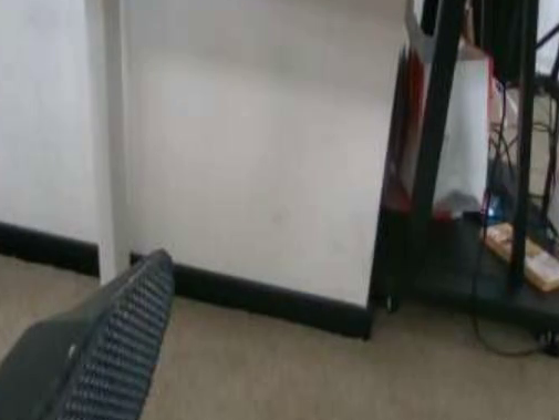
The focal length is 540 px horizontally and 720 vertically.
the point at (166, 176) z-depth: 98.3 centimeters.
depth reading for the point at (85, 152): 100.4 centimeters.
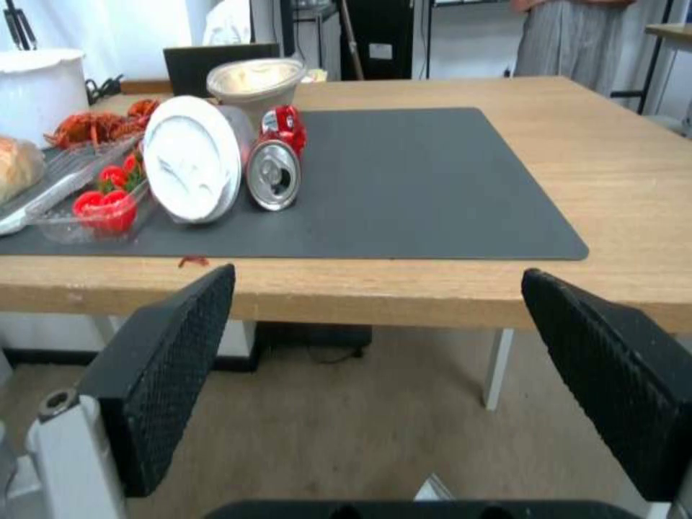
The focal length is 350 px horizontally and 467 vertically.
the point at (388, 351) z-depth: 130.7 centimeters.
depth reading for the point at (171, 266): 29.4 centimeters.
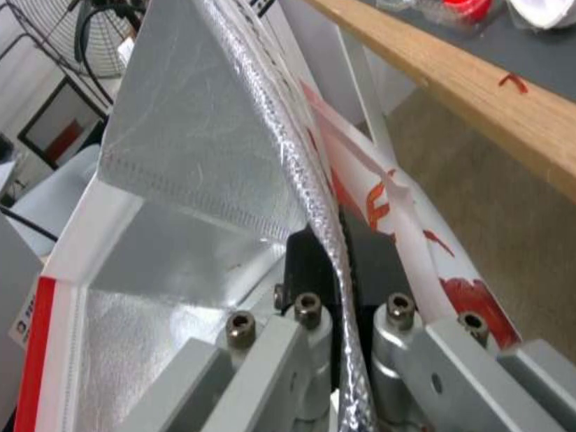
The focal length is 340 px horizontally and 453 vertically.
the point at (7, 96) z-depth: 320.0 centimeters.
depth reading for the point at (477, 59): 31.7 centimeters.
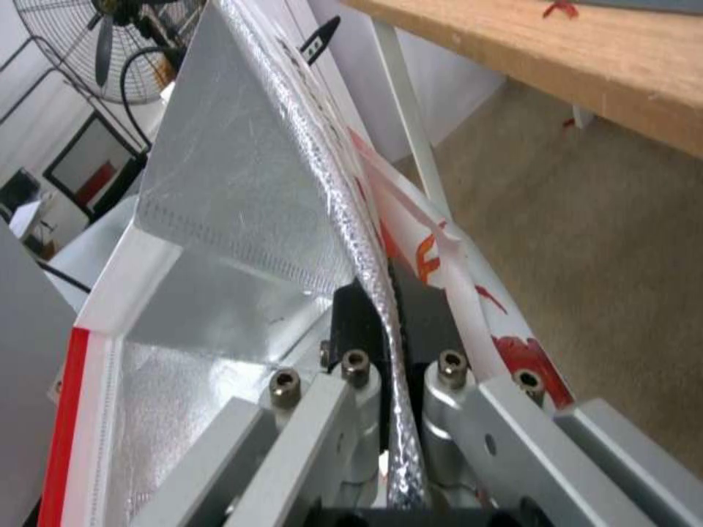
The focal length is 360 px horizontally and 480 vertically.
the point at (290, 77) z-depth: 13.0 centimeters.
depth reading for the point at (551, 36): 22.8 centimeters.
